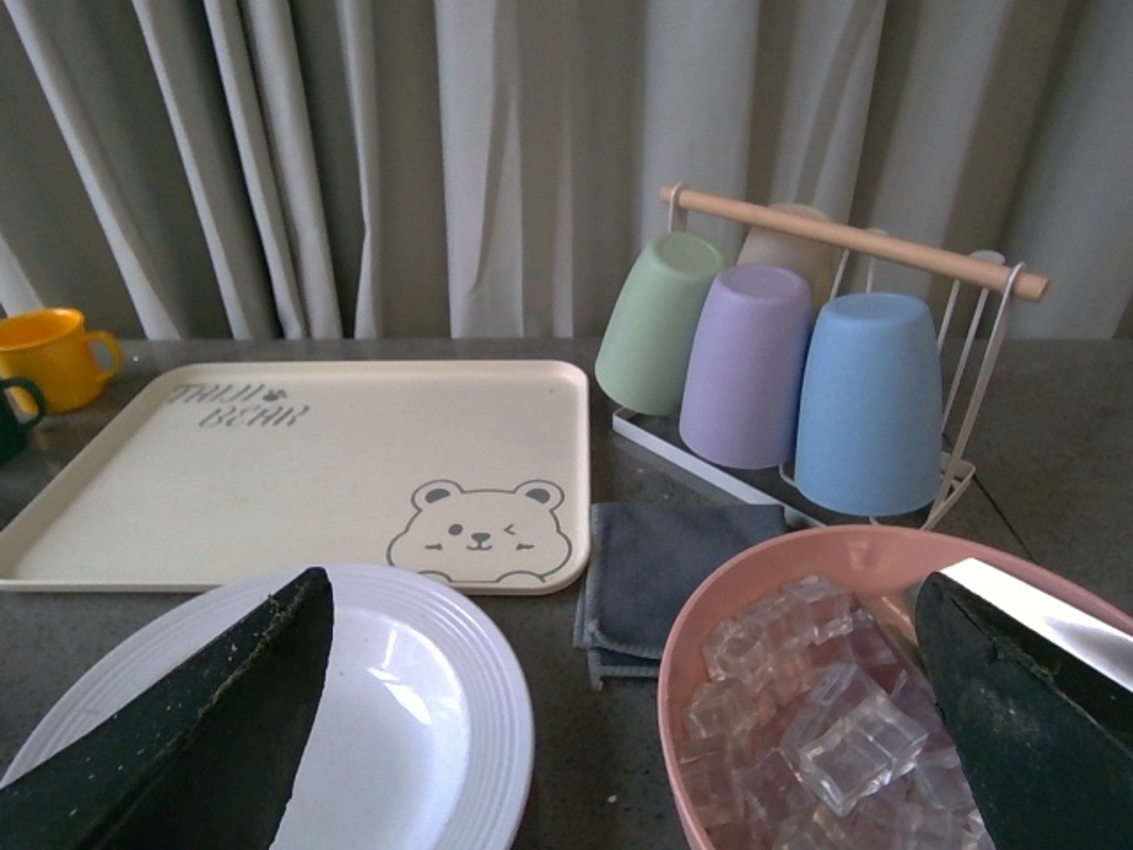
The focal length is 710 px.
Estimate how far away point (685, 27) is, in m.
0.523
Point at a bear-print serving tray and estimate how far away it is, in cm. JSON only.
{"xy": [443, 470], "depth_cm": 51.5}
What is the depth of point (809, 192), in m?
0.595
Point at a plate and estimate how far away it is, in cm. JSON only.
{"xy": [418, 757], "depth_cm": 31.9}
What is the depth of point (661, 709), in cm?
23.9
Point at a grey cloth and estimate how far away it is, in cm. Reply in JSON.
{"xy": [655, 553], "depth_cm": 42.5}
